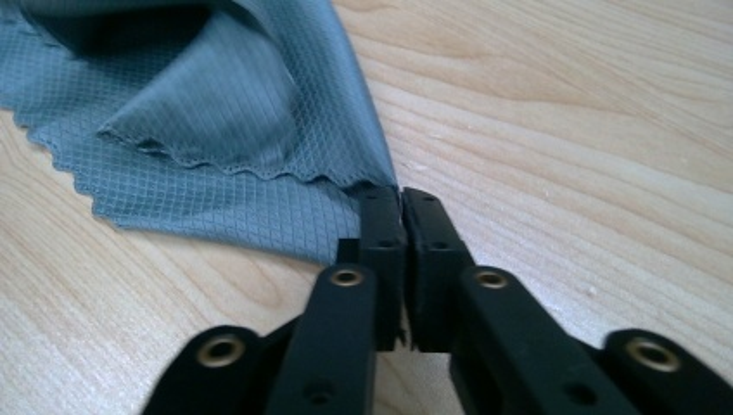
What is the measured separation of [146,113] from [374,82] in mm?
81

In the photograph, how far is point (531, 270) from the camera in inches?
4.47

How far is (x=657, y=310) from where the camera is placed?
0.357ft

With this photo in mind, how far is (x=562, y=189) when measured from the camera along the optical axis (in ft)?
0.419

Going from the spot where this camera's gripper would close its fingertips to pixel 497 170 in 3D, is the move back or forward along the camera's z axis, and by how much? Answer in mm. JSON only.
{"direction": "forward", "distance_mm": 18}

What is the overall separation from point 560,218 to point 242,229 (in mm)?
99

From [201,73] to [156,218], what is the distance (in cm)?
5.1

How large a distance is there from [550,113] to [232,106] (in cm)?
11.6

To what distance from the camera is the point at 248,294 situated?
4.24 inches

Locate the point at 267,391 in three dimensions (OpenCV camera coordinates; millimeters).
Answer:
(-15, 28, 57)

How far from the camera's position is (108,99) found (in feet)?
0.430

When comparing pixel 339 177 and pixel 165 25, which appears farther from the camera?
pixel 165 25

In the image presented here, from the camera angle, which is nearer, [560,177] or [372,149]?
[372,149]

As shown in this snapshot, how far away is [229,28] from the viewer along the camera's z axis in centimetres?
13.6

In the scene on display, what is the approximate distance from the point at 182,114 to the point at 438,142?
8.5 cm

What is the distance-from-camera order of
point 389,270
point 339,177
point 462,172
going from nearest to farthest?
point 389,270
point 339,177
point 462,172

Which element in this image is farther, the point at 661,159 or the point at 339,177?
the point at 661,159

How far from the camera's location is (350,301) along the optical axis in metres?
0.064

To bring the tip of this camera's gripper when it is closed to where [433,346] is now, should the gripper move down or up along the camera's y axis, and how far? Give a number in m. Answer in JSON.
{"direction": "down", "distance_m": 0.023}

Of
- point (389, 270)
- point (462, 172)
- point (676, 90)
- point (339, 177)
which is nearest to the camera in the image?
point (389, 270)

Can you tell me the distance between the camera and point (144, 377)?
0.097 m

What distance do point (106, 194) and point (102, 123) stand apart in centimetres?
2.9

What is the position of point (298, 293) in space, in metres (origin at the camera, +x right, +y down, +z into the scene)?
(-0.019, 0.025, 0.108)

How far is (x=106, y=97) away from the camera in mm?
131

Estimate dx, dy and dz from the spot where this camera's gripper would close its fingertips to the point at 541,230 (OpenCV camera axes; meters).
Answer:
(0.048, 0.001, 0.008)

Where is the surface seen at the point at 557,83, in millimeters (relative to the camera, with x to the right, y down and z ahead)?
(78, -50, 152)

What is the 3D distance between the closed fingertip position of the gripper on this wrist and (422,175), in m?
0.026
